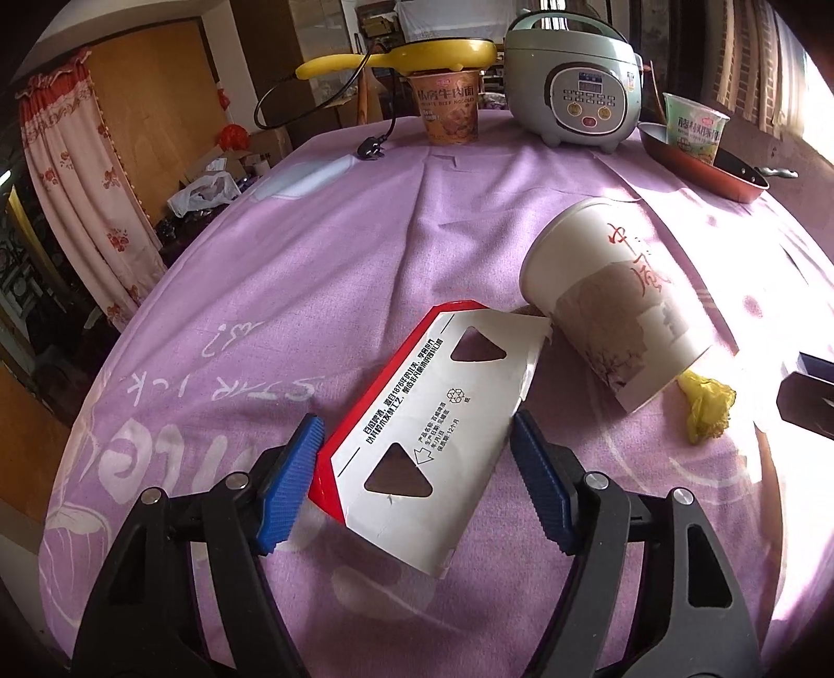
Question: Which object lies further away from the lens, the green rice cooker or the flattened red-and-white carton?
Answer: Looks like the green rice cooker.

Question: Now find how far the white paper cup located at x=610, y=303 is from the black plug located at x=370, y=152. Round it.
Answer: About 42 centimetres.

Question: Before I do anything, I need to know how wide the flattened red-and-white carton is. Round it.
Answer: Somewhere near 6 centimetres.

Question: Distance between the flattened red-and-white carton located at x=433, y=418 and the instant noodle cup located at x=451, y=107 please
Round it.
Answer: It's about 43 centimetres.

